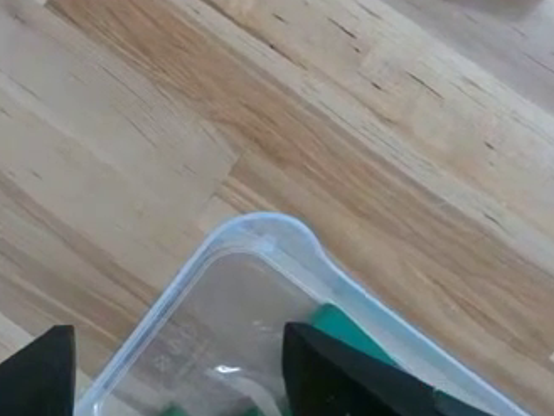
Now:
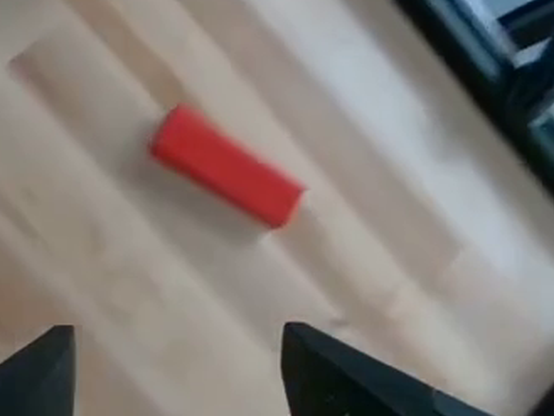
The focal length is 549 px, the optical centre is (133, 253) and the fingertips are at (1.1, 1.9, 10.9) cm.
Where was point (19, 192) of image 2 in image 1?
[265, 15]
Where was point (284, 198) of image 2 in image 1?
out of view
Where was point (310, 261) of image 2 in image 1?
out of view
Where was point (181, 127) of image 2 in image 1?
out of view
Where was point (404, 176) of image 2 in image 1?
out of view
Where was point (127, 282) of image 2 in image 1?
[393, 86]
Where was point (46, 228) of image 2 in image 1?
[300, 44]
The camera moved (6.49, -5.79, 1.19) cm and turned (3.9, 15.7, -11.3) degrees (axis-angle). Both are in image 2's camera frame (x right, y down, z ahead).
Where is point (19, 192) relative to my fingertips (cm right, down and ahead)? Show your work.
Same point in image 1: (265, 15)
Lens distortion: small
With the camera's turn undone = (265, 15) rotated by (-3.9, -15.7, 11.3) degrees = (149, 80)
Parallax in x = 149 − 19 = 130 px
Pixels from centre = 149 − 133 = 16 px
Depth = (focal length × move right − pixels from centre × move ahead) ÷ parallax = (549 × 6.49 − 16 × 1.19) ÷ 130 = (3563.01 − 19.04) ÷ 130 = 3543.97 ÷ 130 = 27.3 cm
Right of the camera = (x − centre x) × depth ÷ focal length = (19 − 133) × 27.3 ÷ 549 = -5.7 cm
Down from the camera = (y − centre y) × depth ÷ focal length = (192 − 253) × 27.3 ÷ 549 = -3.0 cm
Offset = (right, down, depth) − fingertips = (-5.7, -3.0, 27.3) − (1.1, 1.9, 10.9) = (-6.8, -4.9, 16.4) cm
Between the fingers? no
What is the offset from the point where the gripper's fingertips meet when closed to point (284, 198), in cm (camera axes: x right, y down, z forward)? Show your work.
Same point in image 1: out of view, so can't triangulate
Depth ≈ 27.3 cm
Right of the camera = (x − centre x) × depth ÷ focal length = (284 − 133) × 27.3 ÷ 549 = 7.5 cm
Down from the camera = (y − centre y) × depth ÷ focal length = (198 − 253) × 27.3 ÷ 549 = -2.7 cm
Offset = (right, down, depth) − fingertips = (7.5, -2.7, 27.3) − (1.1, 1.9, 10.9) = (6.4, -4.6, 16.4) cm
Between the fingers? no
